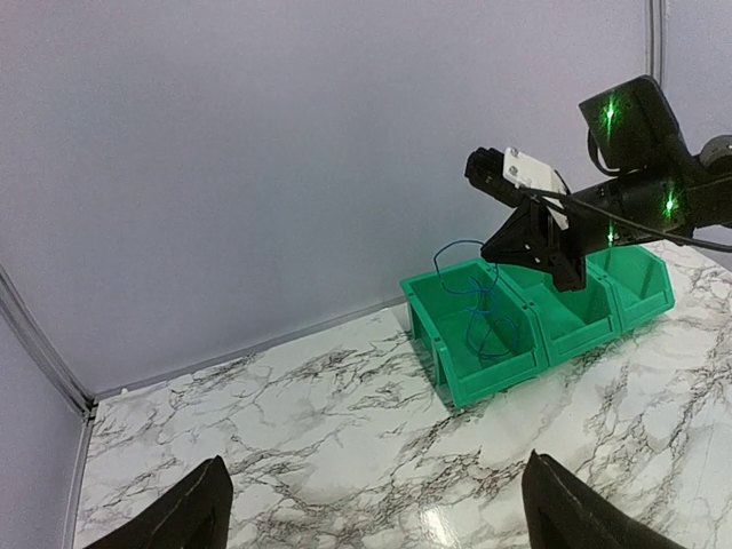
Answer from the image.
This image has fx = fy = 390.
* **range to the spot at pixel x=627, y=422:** 349 millimetres
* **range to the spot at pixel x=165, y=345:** 543 millimetres
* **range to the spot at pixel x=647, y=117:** 220 millimetres
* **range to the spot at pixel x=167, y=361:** 558 millimetres
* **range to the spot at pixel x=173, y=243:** 472 millimetres
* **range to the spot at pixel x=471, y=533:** 297 millimetres
